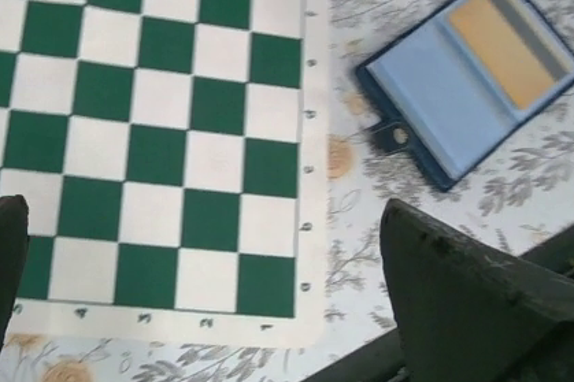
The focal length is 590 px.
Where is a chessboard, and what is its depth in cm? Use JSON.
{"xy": [58, 47], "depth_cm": 37.3}
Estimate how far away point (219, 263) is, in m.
0.362
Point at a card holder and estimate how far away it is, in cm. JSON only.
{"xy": [465, 77], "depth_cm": 41.0}
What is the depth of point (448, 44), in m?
0.417
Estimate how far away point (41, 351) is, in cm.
33.4
